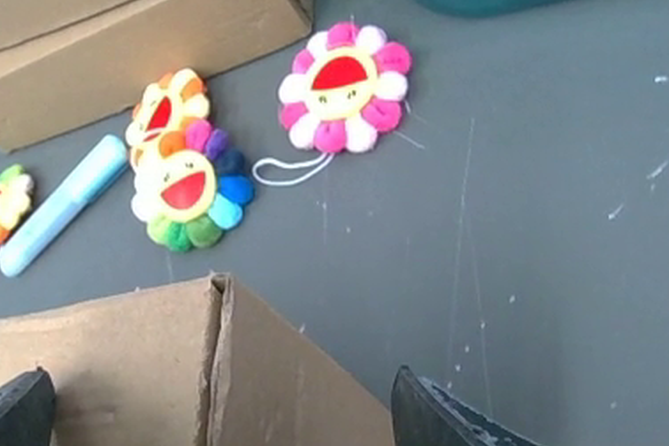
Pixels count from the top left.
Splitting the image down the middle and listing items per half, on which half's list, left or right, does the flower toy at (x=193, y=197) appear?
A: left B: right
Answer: A
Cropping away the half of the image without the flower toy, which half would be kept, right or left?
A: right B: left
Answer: B
